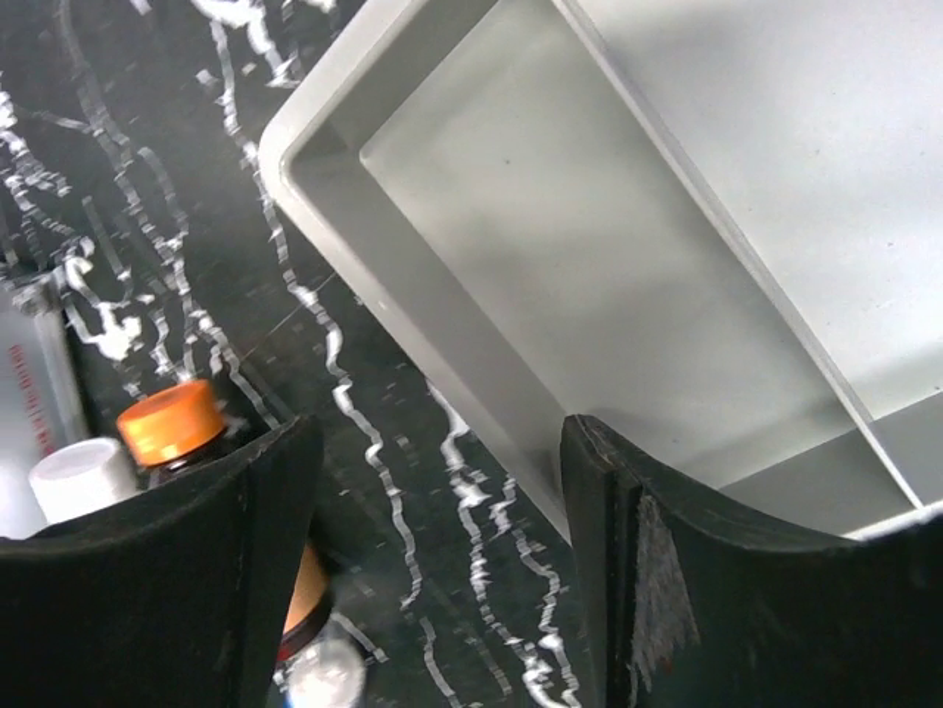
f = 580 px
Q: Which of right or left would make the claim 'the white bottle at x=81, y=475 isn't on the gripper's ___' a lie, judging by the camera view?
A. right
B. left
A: B
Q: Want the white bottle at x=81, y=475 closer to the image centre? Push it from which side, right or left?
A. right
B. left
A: B
